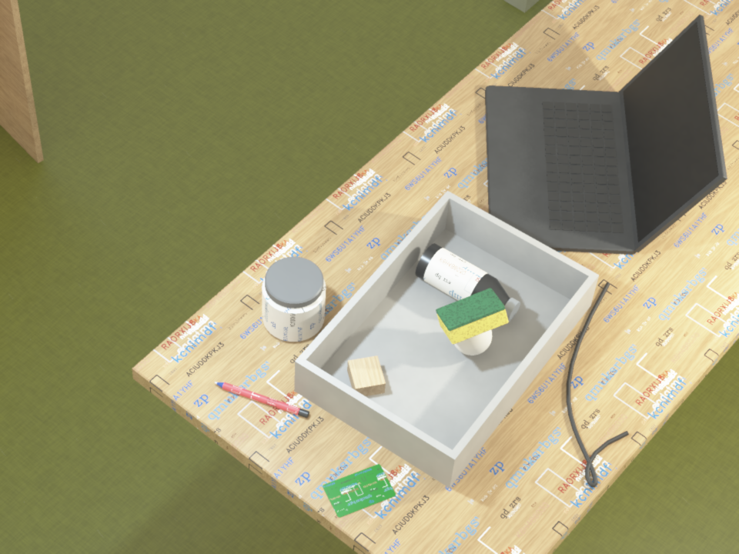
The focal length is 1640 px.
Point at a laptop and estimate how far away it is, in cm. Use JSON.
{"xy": [607, 153], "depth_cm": 256.6}
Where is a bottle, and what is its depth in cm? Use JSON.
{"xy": [459, 277], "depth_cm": 235.1}
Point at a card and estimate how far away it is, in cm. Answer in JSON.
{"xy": [359, 490], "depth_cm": 219.5}
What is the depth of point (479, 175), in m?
2.54
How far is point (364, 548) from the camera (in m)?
2.15
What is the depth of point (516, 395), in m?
2.27
